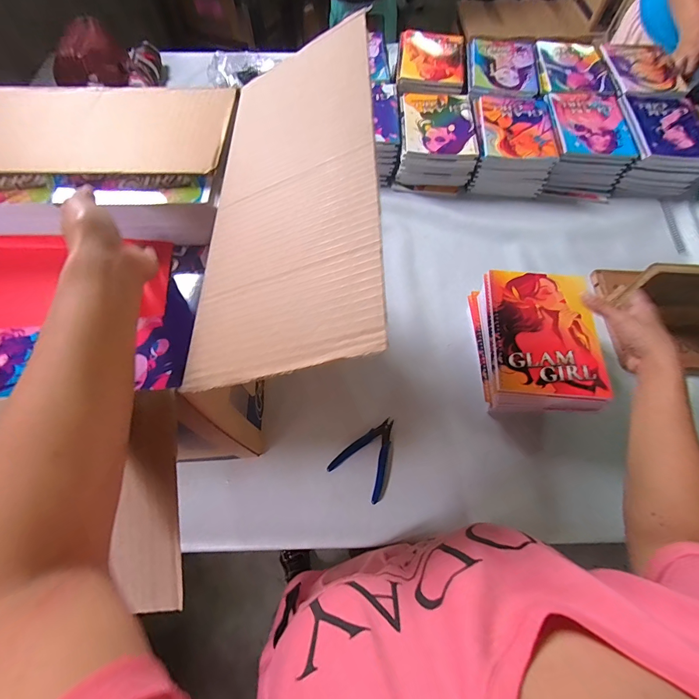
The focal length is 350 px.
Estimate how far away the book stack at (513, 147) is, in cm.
78.0
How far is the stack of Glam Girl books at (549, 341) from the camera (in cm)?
52.1
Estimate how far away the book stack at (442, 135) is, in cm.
78.2
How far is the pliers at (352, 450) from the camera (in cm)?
53.4
